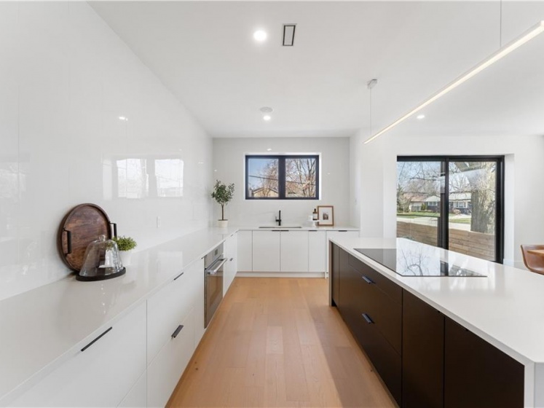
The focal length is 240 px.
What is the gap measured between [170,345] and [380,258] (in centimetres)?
163

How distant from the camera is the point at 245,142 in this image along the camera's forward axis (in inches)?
184

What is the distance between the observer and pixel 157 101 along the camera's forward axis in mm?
2350

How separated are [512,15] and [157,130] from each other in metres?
2.93

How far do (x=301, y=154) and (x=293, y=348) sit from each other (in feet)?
11.7

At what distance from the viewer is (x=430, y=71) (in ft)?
7.45

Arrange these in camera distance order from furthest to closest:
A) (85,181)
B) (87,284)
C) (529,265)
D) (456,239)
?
(456,239) > (529,265) > (85,181) > (87,284)

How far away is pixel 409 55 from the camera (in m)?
2.03

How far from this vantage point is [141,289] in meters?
1.14

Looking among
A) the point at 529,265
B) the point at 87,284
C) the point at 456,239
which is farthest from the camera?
the point at 456,239

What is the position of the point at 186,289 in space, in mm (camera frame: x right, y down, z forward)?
(-642, 638, 1744)

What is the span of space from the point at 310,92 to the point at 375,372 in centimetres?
277

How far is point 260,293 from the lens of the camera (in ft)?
11.4

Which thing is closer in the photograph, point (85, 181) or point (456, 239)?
point (85, 181)

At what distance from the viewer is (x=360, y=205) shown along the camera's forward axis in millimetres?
4173

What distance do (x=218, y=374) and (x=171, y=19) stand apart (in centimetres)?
262

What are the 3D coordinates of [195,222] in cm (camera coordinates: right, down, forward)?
(-117, 28, 357)

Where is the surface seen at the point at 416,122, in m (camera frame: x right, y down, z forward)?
(2.33, -1.33, 3.83)

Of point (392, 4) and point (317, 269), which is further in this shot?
point (317, 269)

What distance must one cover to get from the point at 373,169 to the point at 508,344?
3.73m

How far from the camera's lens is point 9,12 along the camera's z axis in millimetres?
1048

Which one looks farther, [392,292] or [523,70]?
[523,70]

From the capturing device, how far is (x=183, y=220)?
3.05 metres
